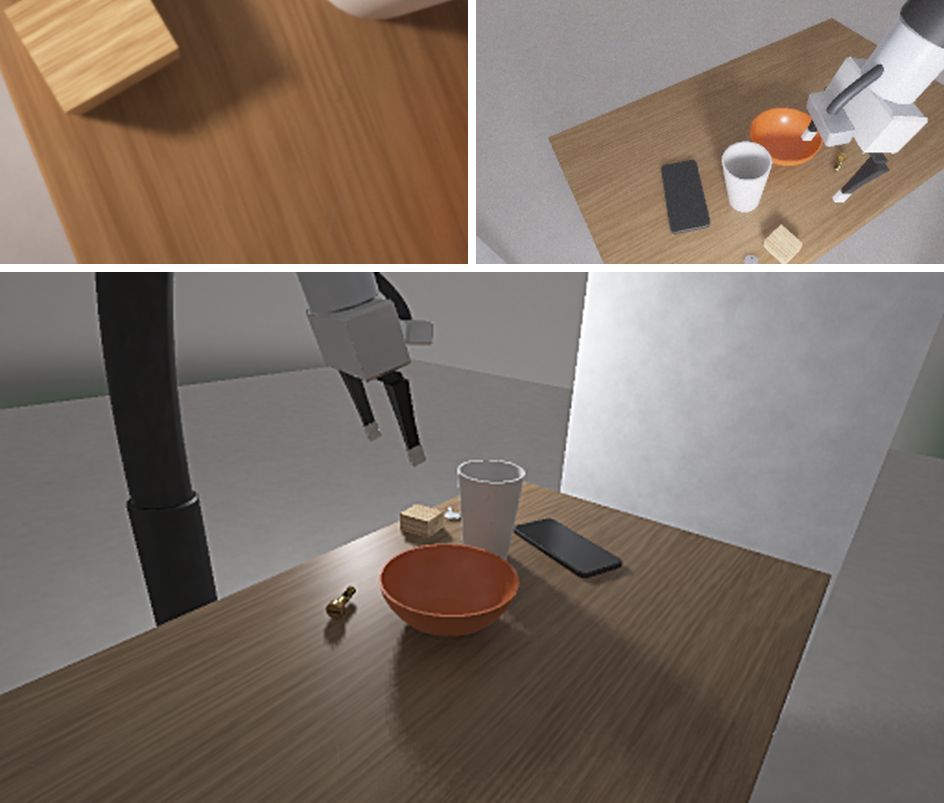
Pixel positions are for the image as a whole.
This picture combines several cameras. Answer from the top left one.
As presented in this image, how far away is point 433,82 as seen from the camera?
254 millimetres

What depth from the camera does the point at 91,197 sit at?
0.247m

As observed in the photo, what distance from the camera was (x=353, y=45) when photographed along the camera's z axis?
0.831 ft

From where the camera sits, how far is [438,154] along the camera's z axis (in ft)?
0.833

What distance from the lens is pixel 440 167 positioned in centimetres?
25.4

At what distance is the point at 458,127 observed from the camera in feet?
0.835

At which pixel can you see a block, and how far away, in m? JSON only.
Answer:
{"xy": [93, 32], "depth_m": 0.225}
